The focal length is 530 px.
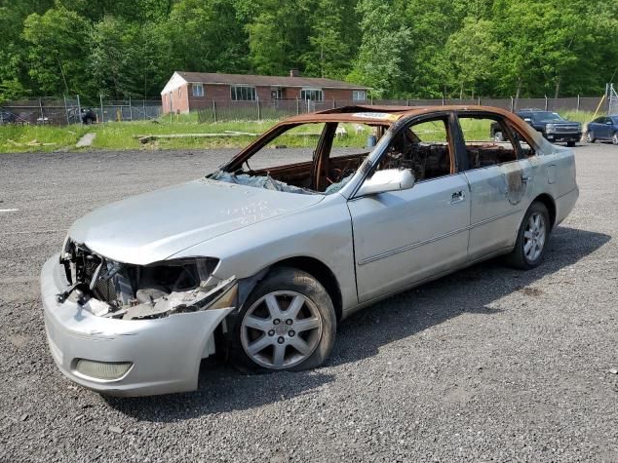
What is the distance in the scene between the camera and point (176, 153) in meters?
19.2

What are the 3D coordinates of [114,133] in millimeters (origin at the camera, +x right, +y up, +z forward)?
(-8971, 4543, 24388)

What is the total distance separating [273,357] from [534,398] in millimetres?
1516

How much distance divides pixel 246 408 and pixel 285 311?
60cm

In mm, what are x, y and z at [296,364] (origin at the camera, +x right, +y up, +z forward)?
(-75, -817, 3257)

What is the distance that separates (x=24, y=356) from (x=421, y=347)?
2.68 metres

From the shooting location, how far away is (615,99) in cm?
3861

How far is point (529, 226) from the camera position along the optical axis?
5086 mm

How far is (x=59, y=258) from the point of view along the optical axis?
11.5ft

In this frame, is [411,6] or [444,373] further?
[411,6]

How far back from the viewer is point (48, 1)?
75.4m

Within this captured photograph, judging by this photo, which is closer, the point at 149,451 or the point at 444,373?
the point at 149,451

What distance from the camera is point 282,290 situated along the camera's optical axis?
3147 millimetres

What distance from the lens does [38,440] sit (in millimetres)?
2673

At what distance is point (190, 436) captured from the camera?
8.80ft

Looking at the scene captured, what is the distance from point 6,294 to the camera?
4674 millimetres

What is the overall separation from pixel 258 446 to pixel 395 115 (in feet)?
8.84

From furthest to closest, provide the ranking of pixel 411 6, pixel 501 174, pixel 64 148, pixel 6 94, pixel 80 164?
pixel 411 6 > pixel 6 94 > pixel 64 148 > pixel 80 164 > pixel 501 174

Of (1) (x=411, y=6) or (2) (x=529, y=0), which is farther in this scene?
(1) (x=411, y=6)

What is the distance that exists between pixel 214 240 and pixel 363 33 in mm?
78745

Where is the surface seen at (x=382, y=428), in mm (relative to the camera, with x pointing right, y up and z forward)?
(378, -1011, 2713)

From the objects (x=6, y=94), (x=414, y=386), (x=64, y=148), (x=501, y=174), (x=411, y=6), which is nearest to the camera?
(x=414, y=386)

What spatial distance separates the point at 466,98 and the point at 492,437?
211ft
